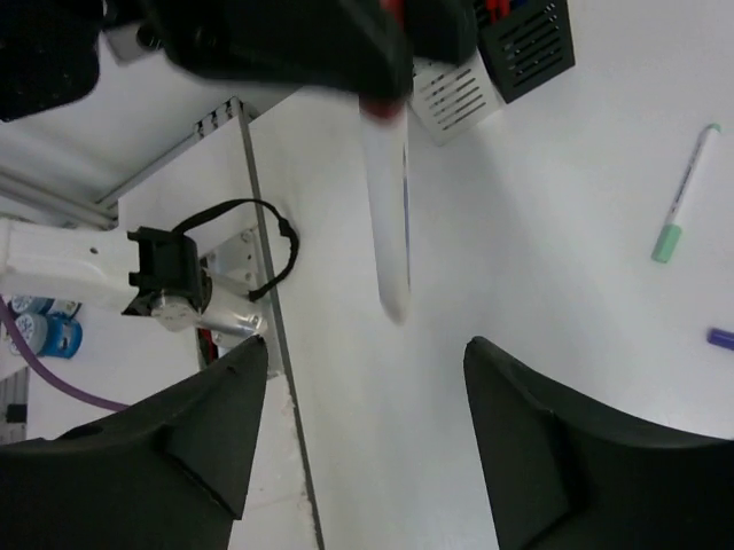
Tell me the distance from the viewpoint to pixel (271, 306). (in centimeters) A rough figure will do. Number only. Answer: 54
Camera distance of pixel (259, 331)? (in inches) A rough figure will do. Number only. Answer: 21
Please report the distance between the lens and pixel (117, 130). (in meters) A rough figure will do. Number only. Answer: 0.71
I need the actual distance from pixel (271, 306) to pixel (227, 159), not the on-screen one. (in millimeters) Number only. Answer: 248
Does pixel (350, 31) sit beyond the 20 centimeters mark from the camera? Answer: no
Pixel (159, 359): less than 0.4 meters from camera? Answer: no
